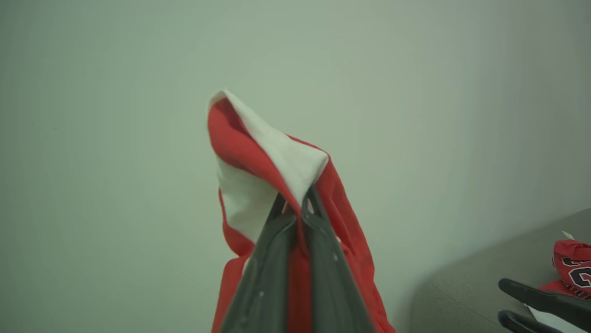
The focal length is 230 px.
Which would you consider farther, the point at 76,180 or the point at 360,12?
the point at 360,12

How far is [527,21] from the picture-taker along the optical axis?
0.669 meters

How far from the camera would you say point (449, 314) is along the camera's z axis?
507 mm

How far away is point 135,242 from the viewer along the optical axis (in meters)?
0.425

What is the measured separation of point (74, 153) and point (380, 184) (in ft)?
2.172

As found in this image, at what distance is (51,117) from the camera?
36.9cm

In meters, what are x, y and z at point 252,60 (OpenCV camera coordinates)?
(-0.096, -0.249, 0.472)

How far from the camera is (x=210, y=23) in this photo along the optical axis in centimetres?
44.1

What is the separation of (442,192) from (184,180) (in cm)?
69.2

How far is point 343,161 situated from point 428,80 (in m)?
0.343

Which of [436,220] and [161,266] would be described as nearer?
[161,266]

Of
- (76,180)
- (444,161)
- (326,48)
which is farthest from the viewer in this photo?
(444,161)

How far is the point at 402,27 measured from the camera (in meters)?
0.567

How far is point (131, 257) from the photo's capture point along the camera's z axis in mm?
424

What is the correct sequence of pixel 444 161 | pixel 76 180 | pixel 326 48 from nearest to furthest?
pixel 76 180, pixel 326 48, pixel 444 161

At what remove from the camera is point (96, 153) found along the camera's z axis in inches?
15.61

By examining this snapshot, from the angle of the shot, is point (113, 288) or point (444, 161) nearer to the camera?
point (113, 288)

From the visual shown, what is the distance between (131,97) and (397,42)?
0.626m

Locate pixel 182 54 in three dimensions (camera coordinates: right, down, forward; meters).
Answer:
(-0.227, -0.241, 0.430)

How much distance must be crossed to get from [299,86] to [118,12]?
1.222ft

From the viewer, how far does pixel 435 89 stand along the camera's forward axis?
618mm

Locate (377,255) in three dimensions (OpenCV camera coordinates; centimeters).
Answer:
(21.5, 21.4, 60.1)

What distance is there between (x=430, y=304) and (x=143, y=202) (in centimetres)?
71.2
